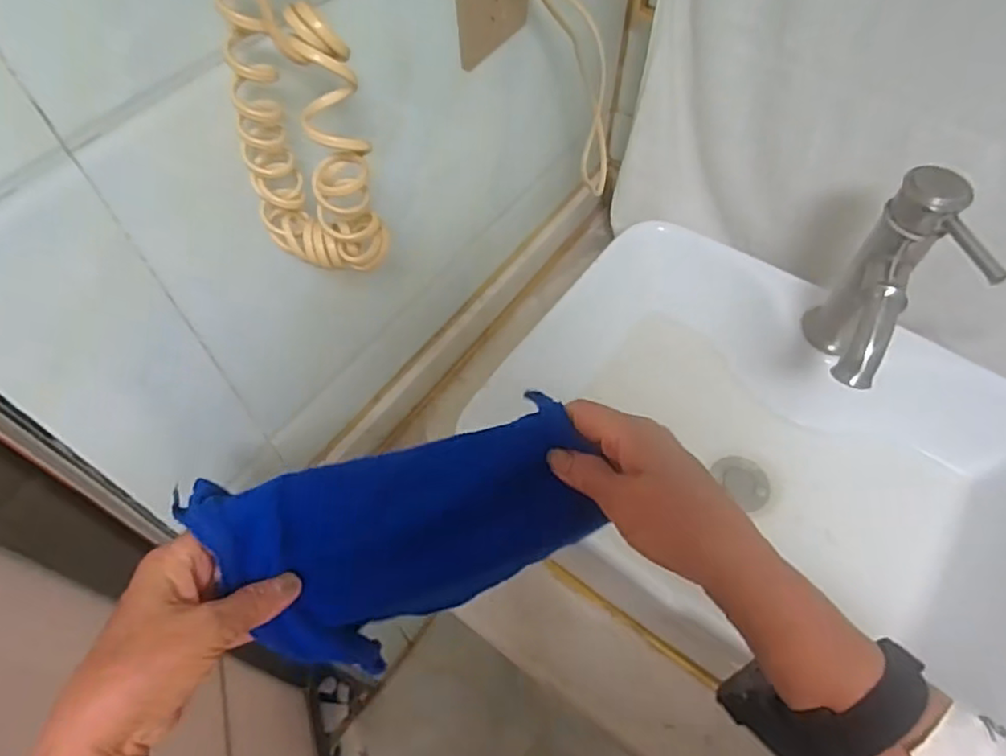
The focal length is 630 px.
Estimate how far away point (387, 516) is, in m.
0.382
